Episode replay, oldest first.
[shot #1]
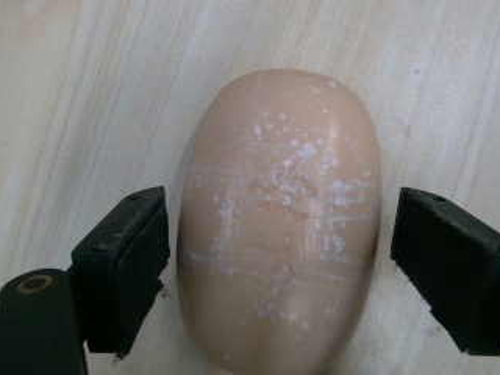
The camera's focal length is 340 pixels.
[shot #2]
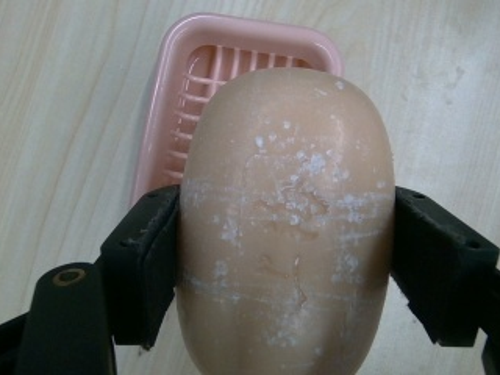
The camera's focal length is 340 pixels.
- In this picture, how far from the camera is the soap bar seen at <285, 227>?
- 0.07 m
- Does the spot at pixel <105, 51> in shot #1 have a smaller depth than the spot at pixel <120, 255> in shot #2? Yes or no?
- No
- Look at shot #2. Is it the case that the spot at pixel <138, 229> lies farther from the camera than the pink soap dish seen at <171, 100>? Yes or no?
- No
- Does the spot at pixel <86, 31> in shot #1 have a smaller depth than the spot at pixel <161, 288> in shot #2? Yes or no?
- No
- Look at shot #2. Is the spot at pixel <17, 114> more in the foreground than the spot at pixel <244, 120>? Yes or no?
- No
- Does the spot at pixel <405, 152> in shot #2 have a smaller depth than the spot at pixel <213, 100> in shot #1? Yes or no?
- No
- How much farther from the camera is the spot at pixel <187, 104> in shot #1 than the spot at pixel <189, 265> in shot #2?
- 0.04 m
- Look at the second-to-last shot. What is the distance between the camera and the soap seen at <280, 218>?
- 0.09 m
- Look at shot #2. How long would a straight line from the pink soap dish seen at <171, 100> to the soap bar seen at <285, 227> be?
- 0.11 m
